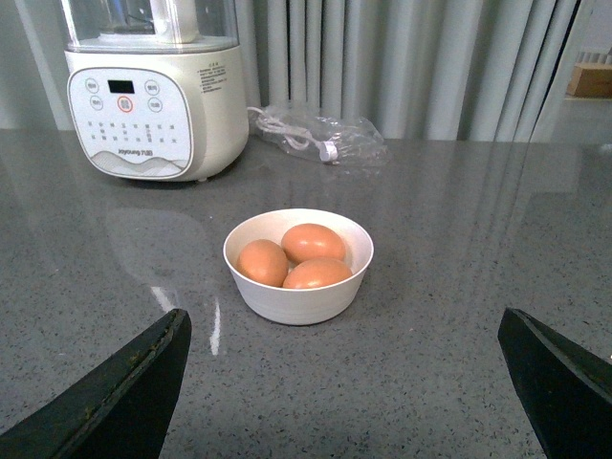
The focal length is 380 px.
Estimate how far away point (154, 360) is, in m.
0.080
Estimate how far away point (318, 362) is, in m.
0.260
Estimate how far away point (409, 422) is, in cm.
22.2
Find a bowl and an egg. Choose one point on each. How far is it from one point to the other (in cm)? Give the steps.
Bowl: at (288, 306), depth: about 26.8 cm
Egg: at (316, 273), depth: about 27.6 cm
Difference across the image: about 3.0 cm
Depth difference = 27.6 - 26.8 = 0.8 cm
Total distance = sqrt(difference across the image^2 + depth difference^2) = sqrt(3.0^2 + 0.8^2) = 3.1 cm
